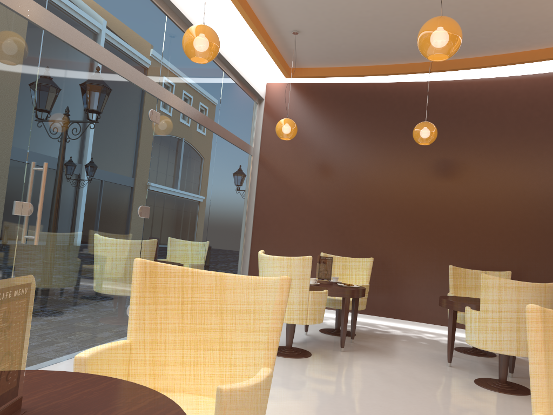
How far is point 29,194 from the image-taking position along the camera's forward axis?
3.44 meters

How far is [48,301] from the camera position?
369cm

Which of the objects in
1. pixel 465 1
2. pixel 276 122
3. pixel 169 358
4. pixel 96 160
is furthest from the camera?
pixel 276 122

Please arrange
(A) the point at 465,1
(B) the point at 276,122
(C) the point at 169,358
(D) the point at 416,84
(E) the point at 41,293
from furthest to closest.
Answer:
(B) the point at 276,122 > (D) the point at 416,84 > (A) the point at 465,1 > (E) the point at 41,293 > (C) the point at 169,358

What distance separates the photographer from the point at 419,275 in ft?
23.7

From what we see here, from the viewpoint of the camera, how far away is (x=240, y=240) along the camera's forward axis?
25.6ft

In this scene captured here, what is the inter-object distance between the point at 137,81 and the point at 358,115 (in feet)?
13.6

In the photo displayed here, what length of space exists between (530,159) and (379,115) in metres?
2.27

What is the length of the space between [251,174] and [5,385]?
23.2ft

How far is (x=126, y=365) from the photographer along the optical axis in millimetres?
1974

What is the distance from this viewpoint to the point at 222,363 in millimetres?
2042

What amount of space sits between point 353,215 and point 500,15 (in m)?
3.42

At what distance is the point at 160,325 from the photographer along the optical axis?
2.08 m

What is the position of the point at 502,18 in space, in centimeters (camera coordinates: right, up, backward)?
(269, 225, -570)

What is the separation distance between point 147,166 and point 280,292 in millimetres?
3456

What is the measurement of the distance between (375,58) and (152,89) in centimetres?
377

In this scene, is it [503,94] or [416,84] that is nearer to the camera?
[503,94]

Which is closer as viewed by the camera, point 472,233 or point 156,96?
point 156,96

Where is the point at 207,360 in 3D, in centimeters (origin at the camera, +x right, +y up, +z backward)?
(-30, -66, -207)

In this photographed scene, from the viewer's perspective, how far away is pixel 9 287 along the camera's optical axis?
109 cm

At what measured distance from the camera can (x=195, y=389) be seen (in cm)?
206

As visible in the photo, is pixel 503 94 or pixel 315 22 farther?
pixel 503 94

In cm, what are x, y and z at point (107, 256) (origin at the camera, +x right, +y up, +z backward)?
(-154, -45, -438)
